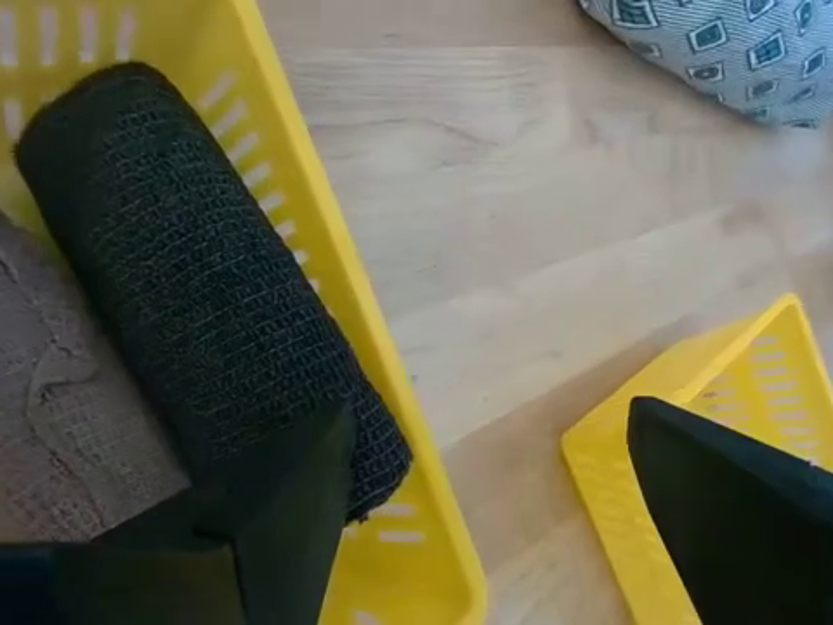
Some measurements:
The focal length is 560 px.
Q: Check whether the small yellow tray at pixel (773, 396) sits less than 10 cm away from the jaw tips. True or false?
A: false
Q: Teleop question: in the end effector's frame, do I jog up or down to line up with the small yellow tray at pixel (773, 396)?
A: down
